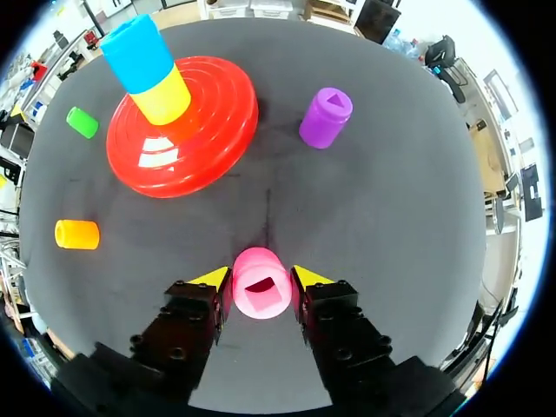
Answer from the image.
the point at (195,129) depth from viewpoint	13.3 cm.
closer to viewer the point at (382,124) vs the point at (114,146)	The point at (114,146).
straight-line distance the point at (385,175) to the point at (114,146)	28.1 cm.
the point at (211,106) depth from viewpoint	13.8 cm.
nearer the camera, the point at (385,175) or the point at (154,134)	The point at (154,134).
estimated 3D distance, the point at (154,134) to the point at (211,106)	5.6 cm.
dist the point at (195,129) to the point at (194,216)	7.4 cm.
